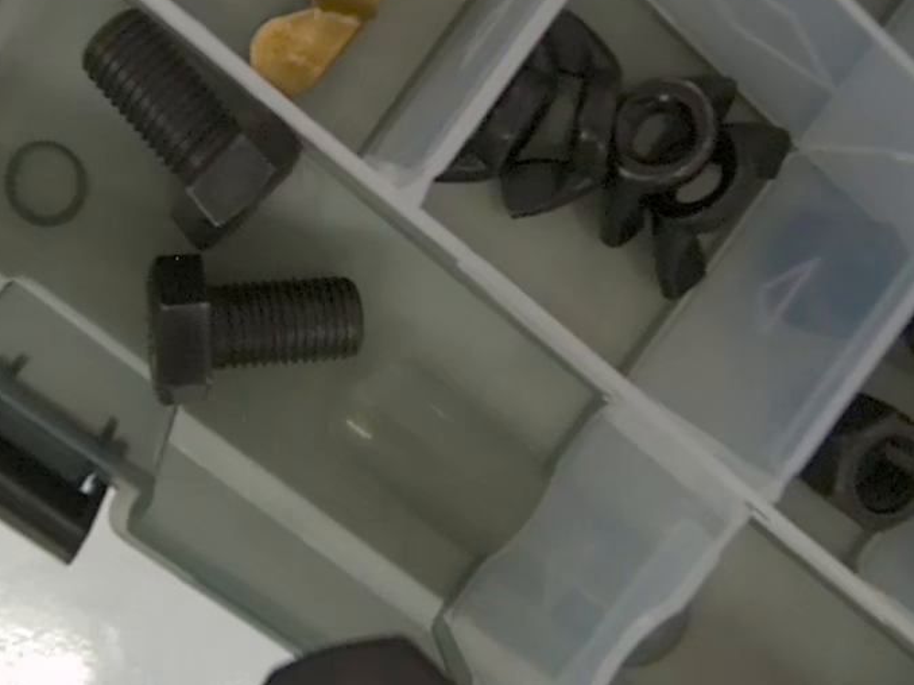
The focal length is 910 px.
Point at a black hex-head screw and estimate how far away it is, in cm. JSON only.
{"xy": [258, 322], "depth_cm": 17.0}
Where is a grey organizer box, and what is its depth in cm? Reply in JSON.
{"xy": [518, 491], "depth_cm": 20.2}
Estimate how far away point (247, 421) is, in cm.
19.1
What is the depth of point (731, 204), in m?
0.18
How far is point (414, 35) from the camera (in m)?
0.18
